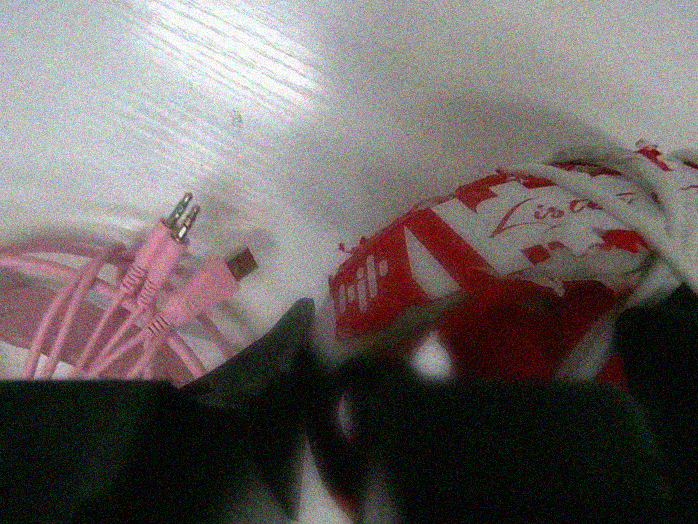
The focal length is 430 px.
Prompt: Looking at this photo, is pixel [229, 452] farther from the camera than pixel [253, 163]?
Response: no

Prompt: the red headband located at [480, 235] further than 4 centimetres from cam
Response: yes

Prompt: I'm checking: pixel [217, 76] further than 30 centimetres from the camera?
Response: no

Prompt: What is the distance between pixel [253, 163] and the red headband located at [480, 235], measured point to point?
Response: about 13.4 centimetres

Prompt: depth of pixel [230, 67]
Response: about 17.4 centimetres

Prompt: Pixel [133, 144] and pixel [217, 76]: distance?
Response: about 4.8 centimetres

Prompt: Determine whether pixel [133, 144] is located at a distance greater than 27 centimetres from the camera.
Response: no

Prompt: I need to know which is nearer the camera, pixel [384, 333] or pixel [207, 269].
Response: pixel [384, 333]

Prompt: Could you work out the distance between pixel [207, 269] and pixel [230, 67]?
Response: about 8.3 centimetres

